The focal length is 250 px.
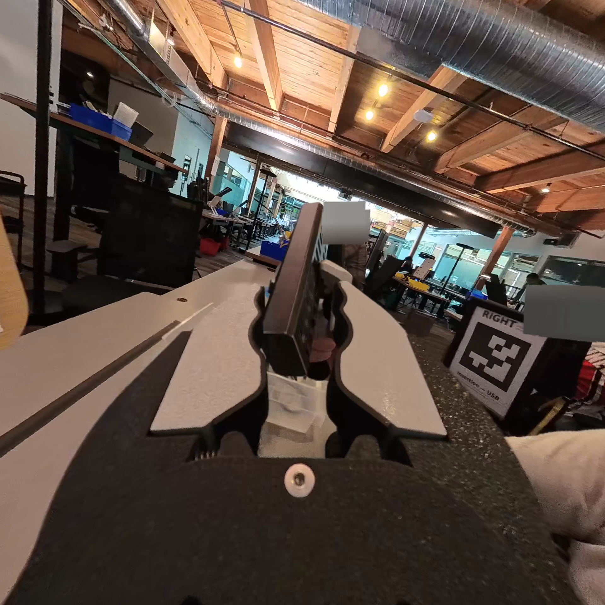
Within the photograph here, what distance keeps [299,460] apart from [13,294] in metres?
0.365

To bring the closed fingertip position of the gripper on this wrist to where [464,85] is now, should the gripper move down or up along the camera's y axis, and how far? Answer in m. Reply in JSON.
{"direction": "up", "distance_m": 2.778}

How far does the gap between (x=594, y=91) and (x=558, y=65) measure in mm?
363

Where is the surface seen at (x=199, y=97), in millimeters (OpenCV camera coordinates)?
(-1992, -3974, 4929)

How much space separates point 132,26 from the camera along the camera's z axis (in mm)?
3218

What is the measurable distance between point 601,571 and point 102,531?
0.473m

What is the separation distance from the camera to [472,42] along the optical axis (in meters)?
1.790

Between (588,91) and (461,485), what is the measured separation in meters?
3.168

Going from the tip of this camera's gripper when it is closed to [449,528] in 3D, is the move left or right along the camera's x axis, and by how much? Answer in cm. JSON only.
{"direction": "right", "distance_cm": 2.6}

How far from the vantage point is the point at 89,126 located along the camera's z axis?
1689 mm

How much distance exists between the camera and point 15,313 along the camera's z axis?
0.262m

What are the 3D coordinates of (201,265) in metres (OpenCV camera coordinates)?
(-1.572, -0.579, 3.939)

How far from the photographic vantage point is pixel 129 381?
430mm

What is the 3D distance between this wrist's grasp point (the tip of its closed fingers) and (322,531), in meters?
0.111

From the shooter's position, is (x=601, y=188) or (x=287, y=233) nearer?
(x=287, y=233)

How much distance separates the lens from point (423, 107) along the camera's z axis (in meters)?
3.473

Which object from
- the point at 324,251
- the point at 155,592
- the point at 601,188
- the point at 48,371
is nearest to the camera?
the point at 155,592

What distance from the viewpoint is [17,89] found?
141.73 inches

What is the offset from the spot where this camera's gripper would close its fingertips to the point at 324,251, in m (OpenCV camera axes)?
(0.023, -0.043, 0.113)

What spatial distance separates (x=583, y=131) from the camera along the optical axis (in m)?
3.254

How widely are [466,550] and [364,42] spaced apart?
2.994m

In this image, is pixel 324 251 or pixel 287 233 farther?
pixel 287 233

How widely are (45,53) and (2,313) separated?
71.23 inches

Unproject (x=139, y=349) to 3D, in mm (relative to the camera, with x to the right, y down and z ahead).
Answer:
(-331, 95, 515)

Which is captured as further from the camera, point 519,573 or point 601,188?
point 601,188

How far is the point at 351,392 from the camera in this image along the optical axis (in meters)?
0.071

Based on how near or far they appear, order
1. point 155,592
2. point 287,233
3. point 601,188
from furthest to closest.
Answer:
point 601,188
point 287,233
point 155,592
